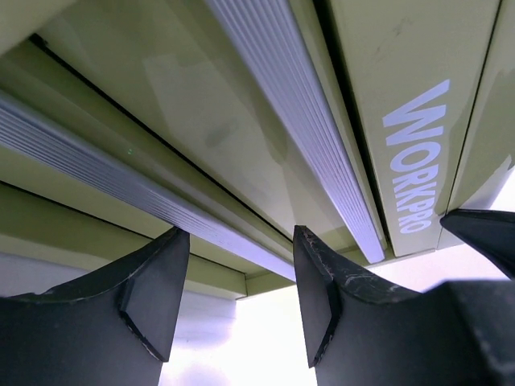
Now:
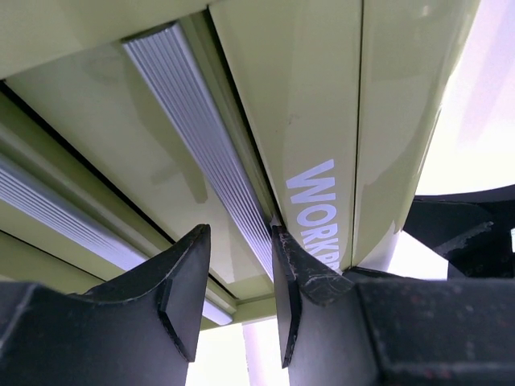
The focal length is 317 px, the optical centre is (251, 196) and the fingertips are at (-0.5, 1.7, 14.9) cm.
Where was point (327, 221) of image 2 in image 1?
[426, 163]
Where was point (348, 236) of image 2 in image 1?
[447, 178]
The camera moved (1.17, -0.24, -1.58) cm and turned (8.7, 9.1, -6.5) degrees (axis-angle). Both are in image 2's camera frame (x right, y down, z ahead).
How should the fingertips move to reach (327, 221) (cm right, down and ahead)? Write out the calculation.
Match in image 1: (426, 163)
Lens distortion: small
Without the rotation = (426, 163) rotated by (-8.7, -9.1, 6.5) degrees = (365, 228)
Shift in x = 365 - 327 = 38 px
Pixels from centre = 365 - 251 = 114 px
Depth = (focal length * move right - pixels from centre * move ahead) / shift = (317 * 1.17 - 114 * (-1.58)) / 38 = (370.89 - (-180.12)) / 38 = 551.01 / 38 = 14.5 cm
Right of the camera = (x - centre x) * depth / focal length = (327 - 251) * 14.5 / 317 = 3.5 cm
Down from the camera = (y - centre y) * depth / focal length = (221 - 196) * 14.5 / 317 = 1.1 cm
From the fingertips = (right, down, depth) - fingertips = (3.5, 1.1, 14.5) - (-0.5, 1.7, 14.9) = (4.0, -0.6, -0.4) cm
Between the fingers? maybe
